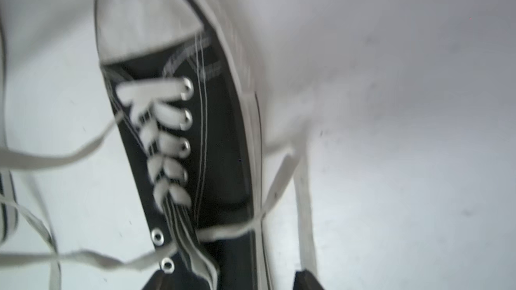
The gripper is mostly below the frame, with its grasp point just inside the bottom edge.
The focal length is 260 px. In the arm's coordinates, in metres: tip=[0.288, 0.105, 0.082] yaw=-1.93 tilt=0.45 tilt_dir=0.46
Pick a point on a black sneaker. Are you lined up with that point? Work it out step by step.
Black sneaker: pixel (174, 65)
Going straight down, the gripper lands at: (268, 203)
Offset right in the picture ≈ -0.048 m
Offset up in the picture ≈ 0.078 m
Picture right, in the arm's axes = (cos(yaw), sin(yaw)) = (cos(-1.93), sin(-1.93)) = (-0.352, -0.936)
Picture up, in the arm's axes = (-sin(yaw), cos(yaw)) = (0.936, -0.352)
Move = offset right × picture right + offset up × picture up = -0.048 × (-0.352, -0.936) + 0.078 × (0.936, -0.352) = (0.090, 0.017) m
Target = tip + move = (0.288, 0.105) + (0.090, 0.017) = (0.378, 0.122) m
Length of the move = √(0.090² + 0.017²) = 0.092 m
Lined up (within 0.02 m)? 0.092 ≥ 0.02, so no
